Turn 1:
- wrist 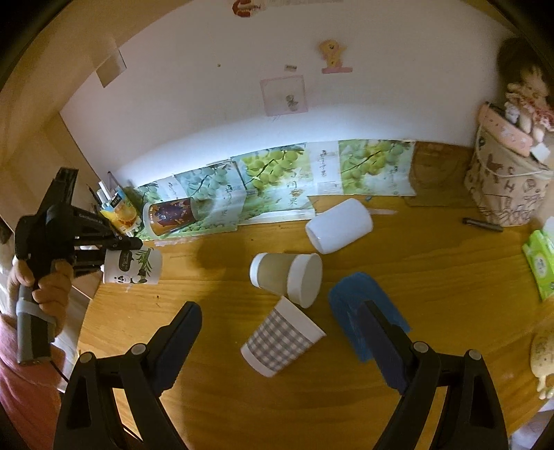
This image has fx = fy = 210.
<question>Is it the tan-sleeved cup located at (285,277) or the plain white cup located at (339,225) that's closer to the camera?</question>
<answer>The tan-sleeved cup.</answer>
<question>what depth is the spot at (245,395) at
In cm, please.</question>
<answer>23.2 centimetres.</answer>
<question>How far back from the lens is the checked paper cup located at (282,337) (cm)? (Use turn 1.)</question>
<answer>21.6 centimetres.</answer>
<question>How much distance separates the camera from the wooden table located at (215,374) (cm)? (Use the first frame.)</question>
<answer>25.7 centimetres.</answer>
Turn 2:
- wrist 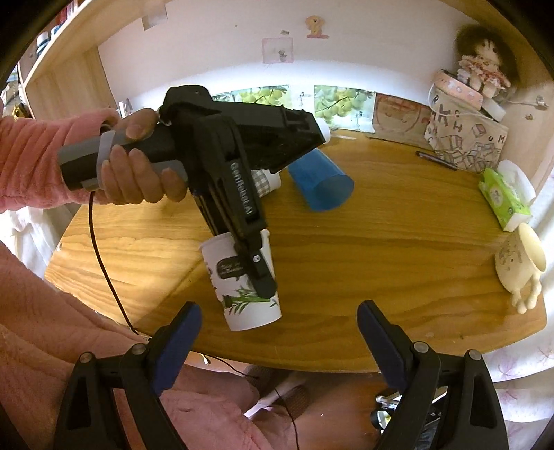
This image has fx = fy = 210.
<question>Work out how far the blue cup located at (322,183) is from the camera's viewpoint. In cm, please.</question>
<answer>26.5 centimetres.</answer>
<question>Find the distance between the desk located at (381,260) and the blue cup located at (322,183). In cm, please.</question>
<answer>12.5 centimetres.</answer>
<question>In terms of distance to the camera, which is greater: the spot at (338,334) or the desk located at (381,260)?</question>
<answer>The desk located at (381,260).</answer>
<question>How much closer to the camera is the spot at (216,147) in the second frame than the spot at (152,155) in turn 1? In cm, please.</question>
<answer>28.8 centimetres.</answer>
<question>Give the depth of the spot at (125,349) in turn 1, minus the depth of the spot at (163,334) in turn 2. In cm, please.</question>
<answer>22.2 centimetres.</answer>
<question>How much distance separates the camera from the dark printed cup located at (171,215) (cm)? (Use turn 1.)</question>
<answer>39.8 centimetres.</answer>
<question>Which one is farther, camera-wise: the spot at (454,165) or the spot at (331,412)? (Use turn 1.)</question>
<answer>The spot at (454,165).</answer>
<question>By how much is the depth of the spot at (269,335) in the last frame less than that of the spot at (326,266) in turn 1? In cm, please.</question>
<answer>11.2 centimetres.</answer>
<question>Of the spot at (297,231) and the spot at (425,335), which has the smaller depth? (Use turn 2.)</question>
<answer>The spot at (425,335).</answer>
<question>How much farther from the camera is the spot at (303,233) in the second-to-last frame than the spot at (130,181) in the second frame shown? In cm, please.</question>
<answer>25.4 centimetres.</answer>
